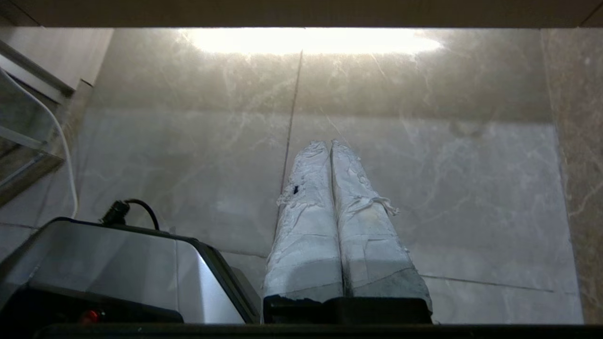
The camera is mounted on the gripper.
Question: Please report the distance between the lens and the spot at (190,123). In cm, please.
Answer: about 73.8 cm

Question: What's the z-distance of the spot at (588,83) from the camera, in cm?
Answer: about 56.3 cm

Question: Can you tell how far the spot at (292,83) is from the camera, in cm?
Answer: about 75.0 cm

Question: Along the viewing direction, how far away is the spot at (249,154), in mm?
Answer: about 698 mm

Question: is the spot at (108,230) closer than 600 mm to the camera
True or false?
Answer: true

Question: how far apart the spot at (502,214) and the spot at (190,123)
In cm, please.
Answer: about 70.7 cm

